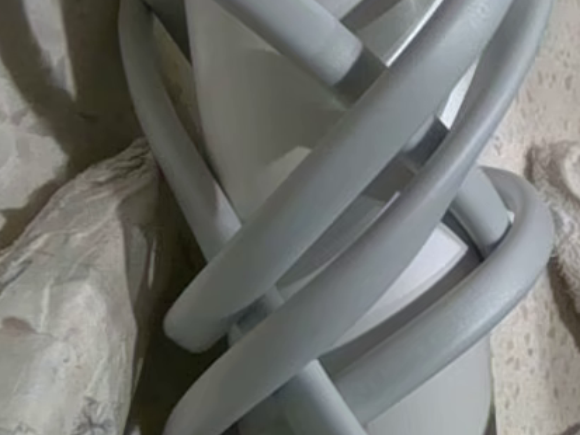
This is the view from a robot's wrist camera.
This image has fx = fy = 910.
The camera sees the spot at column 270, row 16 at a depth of 0.09 metres.
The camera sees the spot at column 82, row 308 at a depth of 0.09 metres.
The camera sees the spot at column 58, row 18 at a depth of 0.13 metres.
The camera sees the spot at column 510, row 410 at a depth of 0.21 metres.
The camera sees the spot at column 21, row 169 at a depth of 0.12 metres.
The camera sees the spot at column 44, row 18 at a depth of 0.12 metres.
